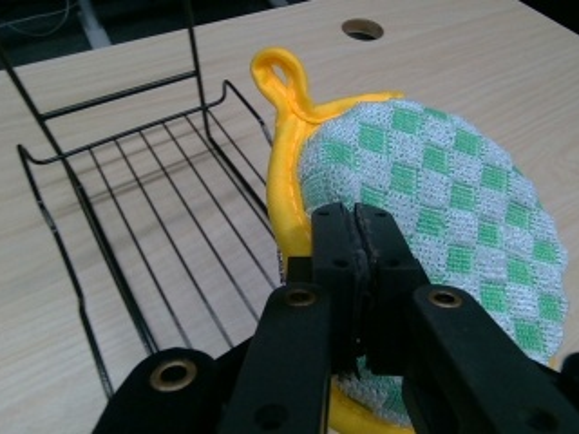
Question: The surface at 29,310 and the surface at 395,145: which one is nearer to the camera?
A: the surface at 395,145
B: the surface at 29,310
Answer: A

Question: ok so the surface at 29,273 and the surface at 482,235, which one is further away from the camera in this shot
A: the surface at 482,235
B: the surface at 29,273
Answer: B

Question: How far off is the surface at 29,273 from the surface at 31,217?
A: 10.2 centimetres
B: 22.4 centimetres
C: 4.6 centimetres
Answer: C

